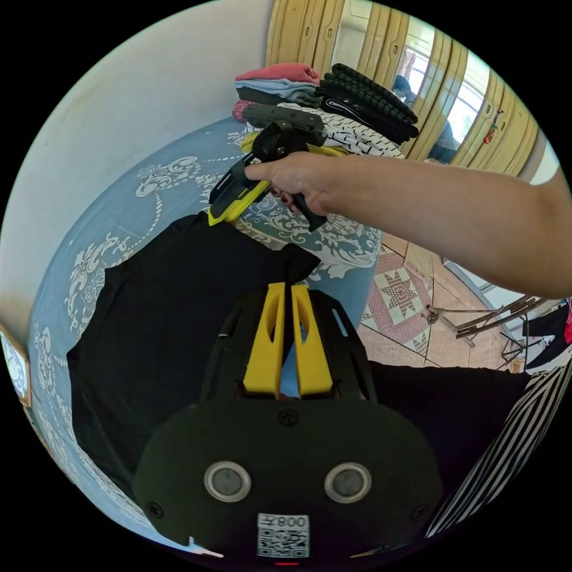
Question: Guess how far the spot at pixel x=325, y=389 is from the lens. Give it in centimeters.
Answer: 6.1 cm.

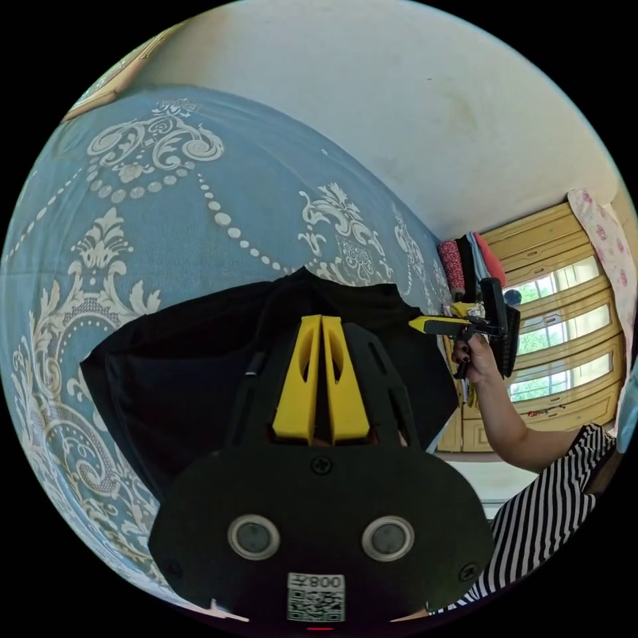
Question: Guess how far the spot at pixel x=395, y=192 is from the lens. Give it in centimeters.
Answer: 71.3 cm.

